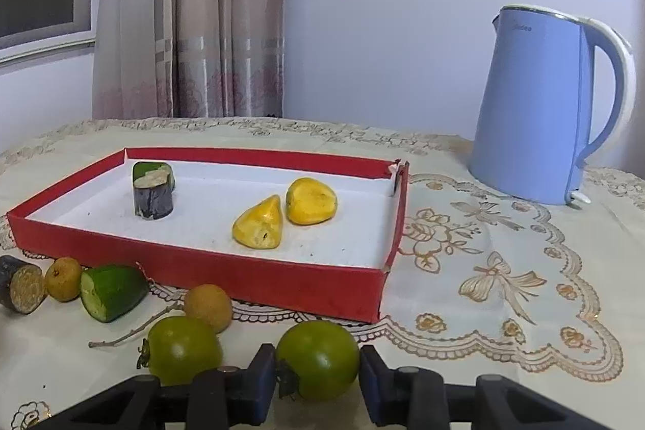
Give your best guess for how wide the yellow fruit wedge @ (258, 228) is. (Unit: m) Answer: 0.036 m
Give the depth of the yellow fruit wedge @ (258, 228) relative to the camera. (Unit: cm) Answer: 26.0 cm
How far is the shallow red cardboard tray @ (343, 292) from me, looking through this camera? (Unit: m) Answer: 0.198 m
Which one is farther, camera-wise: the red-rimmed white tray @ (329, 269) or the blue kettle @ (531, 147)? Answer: The blue kettle
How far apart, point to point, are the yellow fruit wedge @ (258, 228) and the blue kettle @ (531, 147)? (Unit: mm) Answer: 321 mm
